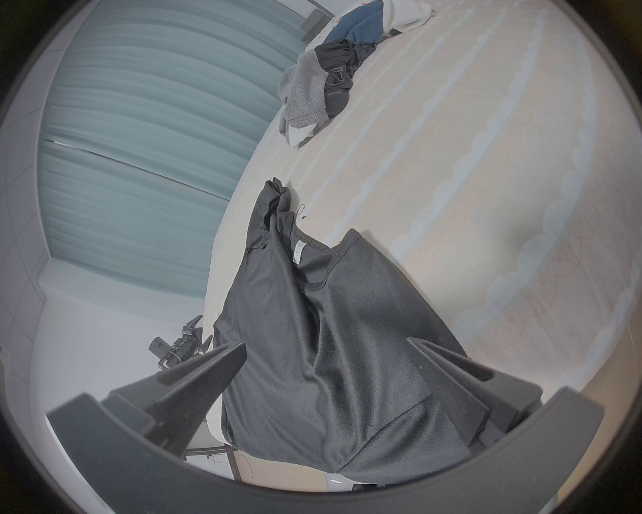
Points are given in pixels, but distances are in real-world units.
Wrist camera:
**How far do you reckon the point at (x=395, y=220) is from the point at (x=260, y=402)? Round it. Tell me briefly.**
31cm or so.

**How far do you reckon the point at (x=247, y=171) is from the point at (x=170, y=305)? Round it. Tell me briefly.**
217cm or so.

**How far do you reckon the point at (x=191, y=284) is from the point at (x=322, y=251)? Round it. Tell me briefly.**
252cm or so.

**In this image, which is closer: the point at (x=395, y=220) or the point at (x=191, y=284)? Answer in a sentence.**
The closer one is the point at (x=395, y=220).

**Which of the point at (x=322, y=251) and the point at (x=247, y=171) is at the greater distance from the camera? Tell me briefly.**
Looks like the point at (x=247, y=171).

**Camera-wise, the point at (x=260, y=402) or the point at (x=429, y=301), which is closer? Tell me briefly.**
The point at (x=429, y=301), it seems.

